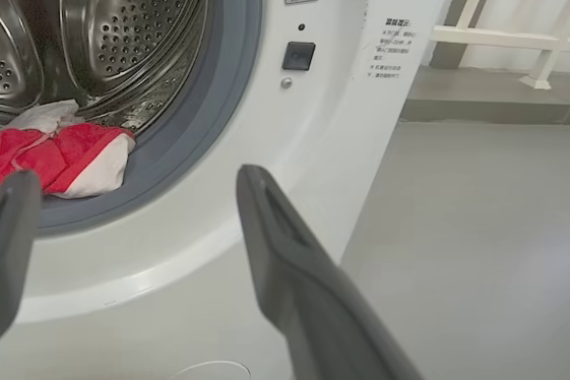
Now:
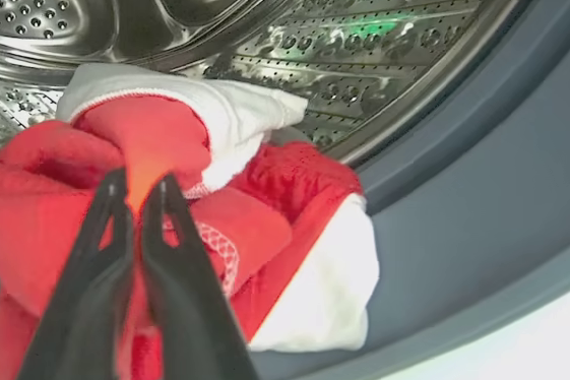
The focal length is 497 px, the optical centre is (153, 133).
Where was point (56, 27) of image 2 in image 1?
[2, 87]
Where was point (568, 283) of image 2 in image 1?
[193, 154]
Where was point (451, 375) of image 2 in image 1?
[175, 233]
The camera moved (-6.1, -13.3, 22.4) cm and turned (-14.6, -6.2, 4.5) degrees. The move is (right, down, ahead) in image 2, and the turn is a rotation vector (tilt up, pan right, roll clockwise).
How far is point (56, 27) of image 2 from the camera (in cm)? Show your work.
Match in image 1: (2, 87)
Lens distortion: small
With the camera's turn undone = (2, 87) rotated by (14.6, 6.2, -4.5) degrees = (44, -33)
Parallax in y = -33 - 27 = -60 px
Pixels from centre = -33 - 133 = -166 px
Depth = (focal length * move down - pixels from centre * move ahead) / parallax = (497 * (-13.3) - (-166) * 22.4) / (-60) = (-6610.1 - (-3718.4)) / (-60) = -2891.7 / (-60) = 48.2 cm
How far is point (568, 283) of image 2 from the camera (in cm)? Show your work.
Match in image 1: (193, 154)
Lens distortion: too large to triangulate
Estimated depth: about 15.2 cm
